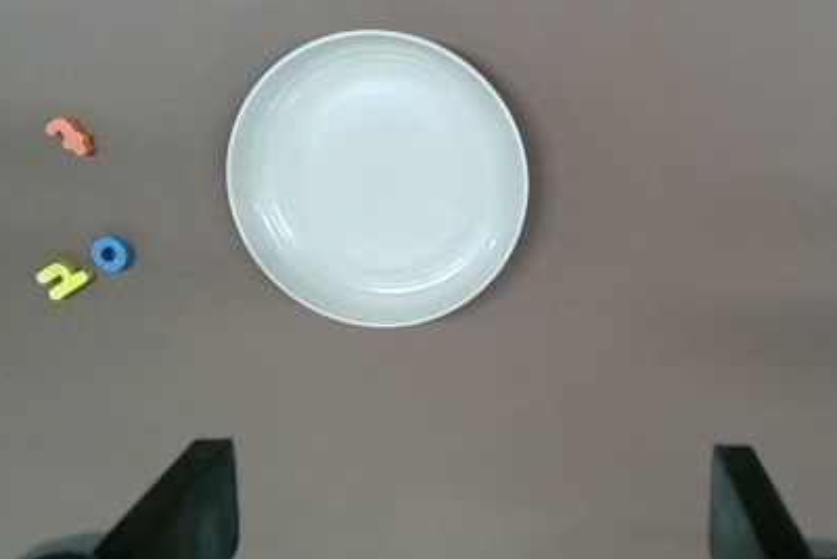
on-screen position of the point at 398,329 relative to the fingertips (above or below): Above
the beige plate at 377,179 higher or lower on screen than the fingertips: Higher
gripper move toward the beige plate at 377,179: Left: 9 cm, then up: 1 cm, then forward: 39 cm
